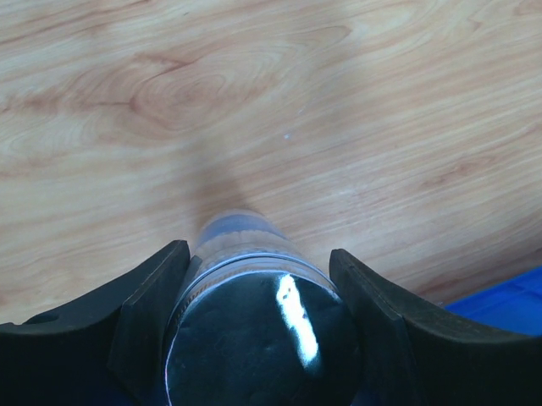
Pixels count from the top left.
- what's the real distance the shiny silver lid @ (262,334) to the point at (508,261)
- around 0.249 meters
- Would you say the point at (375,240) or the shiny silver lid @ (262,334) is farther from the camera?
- the point at (375,240)
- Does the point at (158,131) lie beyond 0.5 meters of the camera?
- nope
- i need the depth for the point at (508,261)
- around 0.269 meters
